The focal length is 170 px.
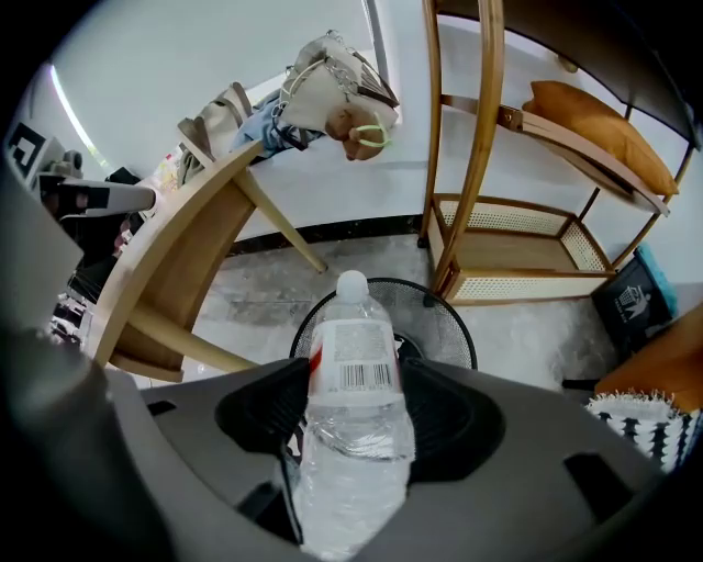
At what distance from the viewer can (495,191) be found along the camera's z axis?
0.398 meters

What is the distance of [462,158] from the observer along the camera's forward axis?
348 millimetres

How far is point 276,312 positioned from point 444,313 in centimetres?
54.8

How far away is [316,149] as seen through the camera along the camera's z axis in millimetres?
369

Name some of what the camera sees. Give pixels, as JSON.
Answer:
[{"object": "clear plastic bottle", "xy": [353, 369]}]

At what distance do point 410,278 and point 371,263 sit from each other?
0.472 ft

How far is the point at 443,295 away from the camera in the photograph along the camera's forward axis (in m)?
0.376

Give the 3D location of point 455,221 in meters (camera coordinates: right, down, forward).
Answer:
(0.158, -0.096, 0.234)

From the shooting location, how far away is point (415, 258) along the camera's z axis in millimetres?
562

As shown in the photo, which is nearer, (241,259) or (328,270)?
(328,270)

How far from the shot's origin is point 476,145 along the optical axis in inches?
5.28

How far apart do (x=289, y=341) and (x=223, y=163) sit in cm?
49.4

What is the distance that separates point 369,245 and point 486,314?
1.509ft

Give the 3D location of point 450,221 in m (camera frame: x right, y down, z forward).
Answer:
(0.320, -0.203, 0.500)

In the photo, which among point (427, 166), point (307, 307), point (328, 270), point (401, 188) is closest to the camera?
point (427, 166)

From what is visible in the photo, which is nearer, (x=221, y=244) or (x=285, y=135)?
(x=221, y=244)

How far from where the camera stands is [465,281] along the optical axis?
0.316m

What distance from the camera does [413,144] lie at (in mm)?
337
